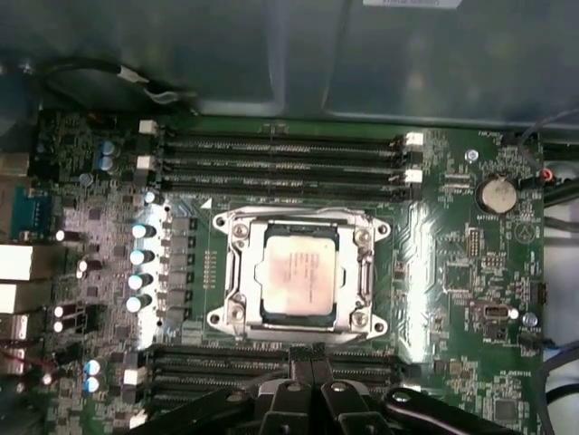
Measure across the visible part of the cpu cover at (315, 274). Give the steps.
True size ≈ 8.4 cm
Edges: (226, 272), (375, 276)
Size in the image = √((375 − 226)² + (276 − 272)²) = 149 px
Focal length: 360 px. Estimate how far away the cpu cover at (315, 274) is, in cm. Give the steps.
Depth = focal length × true size ÷ size in the image = 360 × 8.4 ÷ 149 = 20.3 cm
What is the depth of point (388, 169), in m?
0.208
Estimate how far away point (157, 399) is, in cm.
19.8
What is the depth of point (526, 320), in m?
0.204
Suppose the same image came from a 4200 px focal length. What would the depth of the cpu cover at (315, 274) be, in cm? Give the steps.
Depth = focal length × true size ÷ size in the image = 4200 × 8.4 ÷ 149 = 236.8 cm
